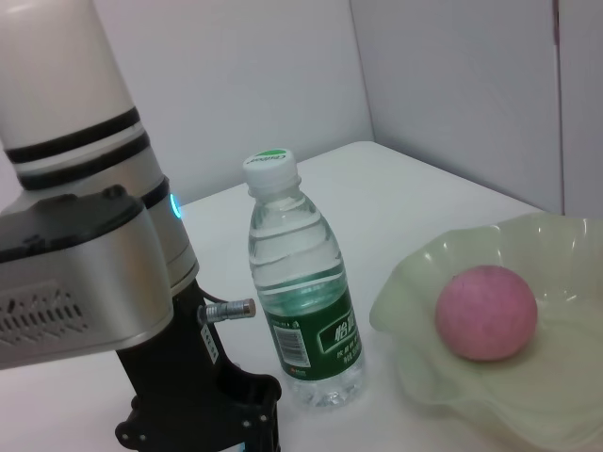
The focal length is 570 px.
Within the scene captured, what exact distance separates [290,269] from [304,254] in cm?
1.3

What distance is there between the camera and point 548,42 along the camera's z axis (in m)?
0.490

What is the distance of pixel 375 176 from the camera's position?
0.753 meters

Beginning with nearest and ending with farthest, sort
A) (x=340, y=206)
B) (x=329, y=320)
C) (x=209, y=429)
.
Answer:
(x=209, y=429), (x=329, y=320), (x=340, y=206)

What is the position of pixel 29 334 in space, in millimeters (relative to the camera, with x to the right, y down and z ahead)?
(-106, 41, 219)

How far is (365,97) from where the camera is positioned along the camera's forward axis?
881 mm

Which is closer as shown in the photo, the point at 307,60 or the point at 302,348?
the point at 302,348

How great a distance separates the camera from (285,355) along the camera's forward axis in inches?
15.08

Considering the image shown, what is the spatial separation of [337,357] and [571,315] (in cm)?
18.0

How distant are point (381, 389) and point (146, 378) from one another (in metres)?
0.181

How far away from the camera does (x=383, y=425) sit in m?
0.374

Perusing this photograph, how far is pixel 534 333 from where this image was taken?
1.363 ft

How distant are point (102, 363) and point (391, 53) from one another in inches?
20.30

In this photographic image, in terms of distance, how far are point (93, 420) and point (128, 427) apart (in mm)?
164

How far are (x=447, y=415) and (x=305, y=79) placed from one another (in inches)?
22.98

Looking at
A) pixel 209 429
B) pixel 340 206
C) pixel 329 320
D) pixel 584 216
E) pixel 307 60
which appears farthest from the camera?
pixel 307 60

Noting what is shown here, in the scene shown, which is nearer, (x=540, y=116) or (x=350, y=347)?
(x=350, y=347)

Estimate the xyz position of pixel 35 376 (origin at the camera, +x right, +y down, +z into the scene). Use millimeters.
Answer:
(-242, 133, 511)

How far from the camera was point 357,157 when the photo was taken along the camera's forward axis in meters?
0.830

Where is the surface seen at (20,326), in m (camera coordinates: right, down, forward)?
(-0.109, 0.038, 0.218)

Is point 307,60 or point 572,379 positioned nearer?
point 572,379

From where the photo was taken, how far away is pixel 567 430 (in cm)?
33.7

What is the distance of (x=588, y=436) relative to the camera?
329 millimetres
